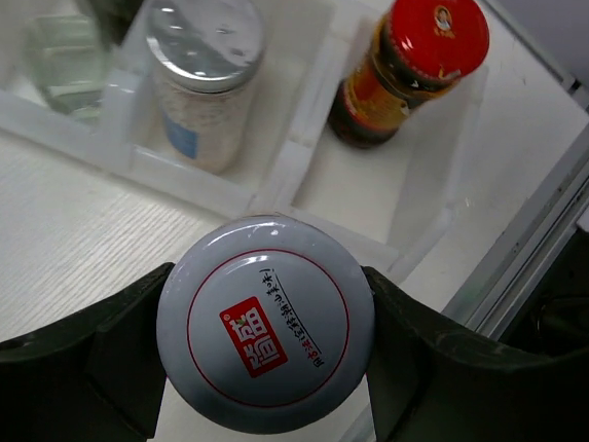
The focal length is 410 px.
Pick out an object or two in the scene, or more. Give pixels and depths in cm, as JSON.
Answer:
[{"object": "white-lidded jar", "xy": [266, 323], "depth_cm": 10.4}]

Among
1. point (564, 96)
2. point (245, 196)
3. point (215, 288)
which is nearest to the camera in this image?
point (215, 288)

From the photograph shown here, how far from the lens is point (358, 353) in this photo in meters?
0.108

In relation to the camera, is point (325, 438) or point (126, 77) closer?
point (126, 77)

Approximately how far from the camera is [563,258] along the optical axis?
1.279 ft

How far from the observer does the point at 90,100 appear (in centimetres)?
29.5

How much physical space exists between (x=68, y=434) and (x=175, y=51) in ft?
0.543

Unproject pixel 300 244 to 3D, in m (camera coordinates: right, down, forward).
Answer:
(0.002, 0.006, 0.107)

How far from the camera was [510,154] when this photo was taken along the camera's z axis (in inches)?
16.00

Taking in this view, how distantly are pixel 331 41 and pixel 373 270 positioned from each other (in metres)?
0.215

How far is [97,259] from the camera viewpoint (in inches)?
11.84

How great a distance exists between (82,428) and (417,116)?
0.375 m

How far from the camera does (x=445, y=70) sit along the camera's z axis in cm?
23.8

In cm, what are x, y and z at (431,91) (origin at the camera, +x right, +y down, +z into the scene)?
(8.6, -8.1, 25.6)

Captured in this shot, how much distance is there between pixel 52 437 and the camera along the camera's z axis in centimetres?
6.6

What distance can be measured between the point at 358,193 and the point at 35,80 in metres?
0.265

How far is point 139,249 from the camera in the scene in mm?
309

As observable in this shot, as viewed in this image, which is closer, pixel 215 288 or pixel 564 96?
pixel 215 288
